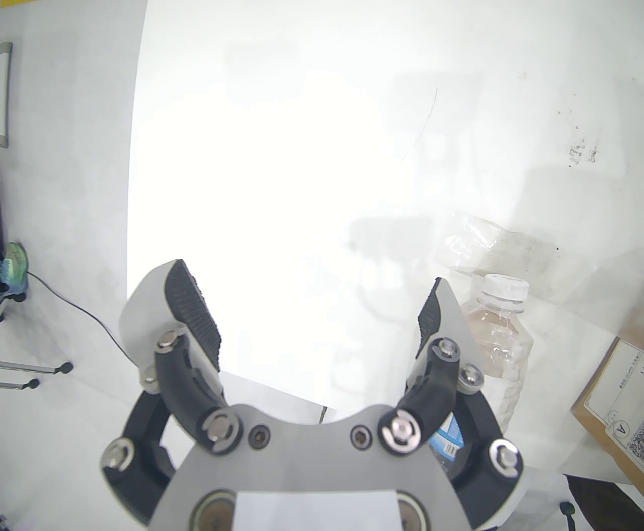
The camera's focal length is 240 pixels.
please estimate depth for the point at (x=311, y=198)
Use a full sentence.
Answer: The camera sees the point at (x=311, y=198) at a depth of 22 centimeters.
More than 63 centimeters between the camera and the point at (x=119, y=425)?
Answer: yes
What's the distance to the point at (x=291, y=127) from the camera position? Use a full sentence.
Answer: From the lens, the point at (x=291, y=127) is about 21 centimeters away.
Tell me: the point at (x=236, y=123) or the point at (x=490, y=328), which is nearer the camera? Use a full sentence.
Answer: Of the point at (x=236, y=123) and the point at (x=490, y=328), the one in front from the camera's view is the point at (x=490, y=328).
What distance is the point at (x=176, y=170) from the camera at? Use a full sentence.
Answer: The camera sees the point at (x=176, y=170) at a depth of 24 centimeters.
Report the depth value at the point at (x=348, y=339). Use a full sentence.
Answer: The point at (x=348, y=339) has a depth from the camera of 25 centimeters.
